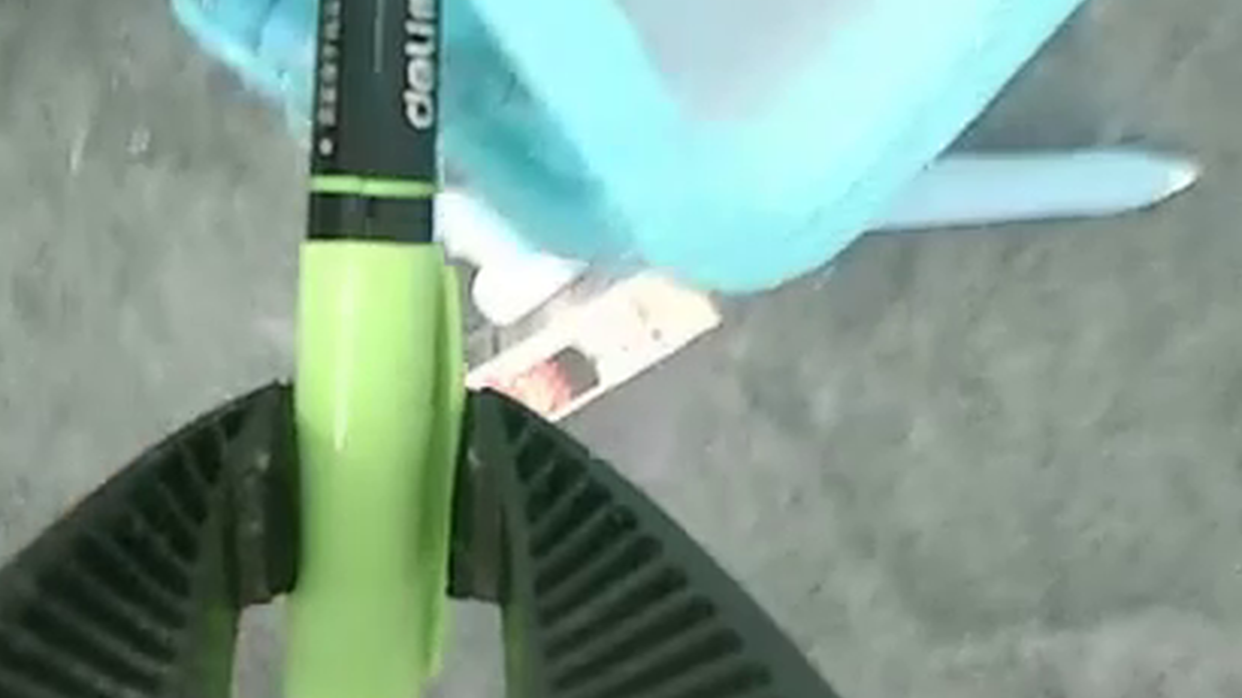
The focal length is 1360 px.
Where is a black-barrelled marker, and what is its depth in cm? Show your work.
Position in the image: (370, 264)
Opposite edges: (299, 272), (453, 275)
Apparent size = √((453 - 299)² + (275 - 272)²) = 154 px
Real size ≈ 1.6 cm
Depth = focal length · real size / apparent size = 1360 · 1.6 / 154 = 14.1 cm
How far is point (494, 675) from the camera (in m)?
0.269
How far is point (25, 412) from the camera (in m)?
0.251
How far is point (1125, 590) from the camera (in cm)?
26.8
